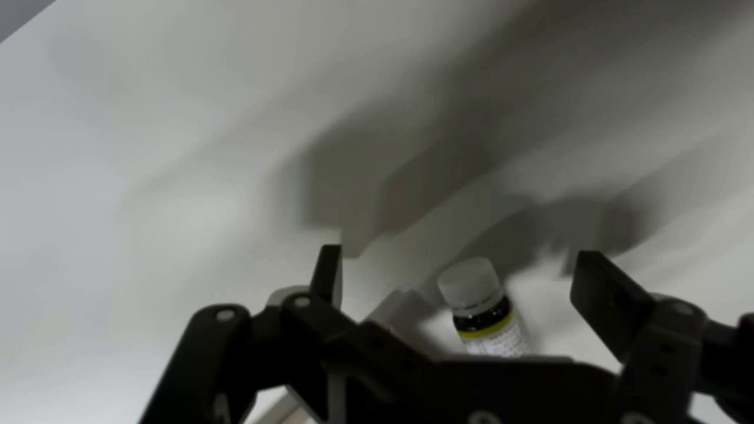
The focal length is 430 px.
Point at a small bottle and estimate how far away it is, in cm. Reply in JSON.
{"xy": [485, 323], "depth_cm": 15.5}
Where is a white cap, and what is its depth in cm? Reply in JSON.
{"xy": [469, 286], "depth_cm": 15.7}
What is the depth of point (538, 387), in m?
0.09
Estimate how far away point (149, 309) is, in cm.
18.7
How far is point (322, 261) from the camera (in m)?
0.14
